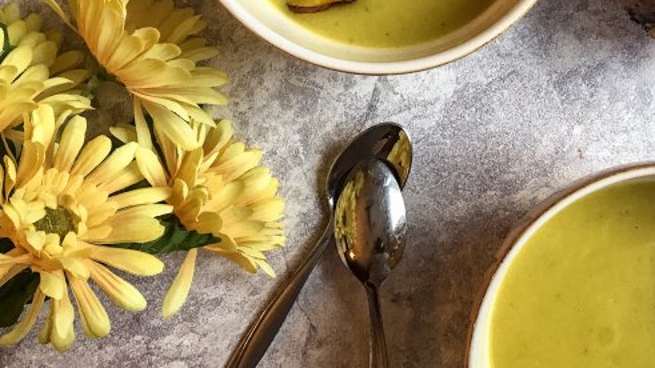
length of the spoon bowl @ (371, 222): 5.2 centimeters.
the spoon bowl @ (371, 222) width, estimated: 2.9 centimeters.
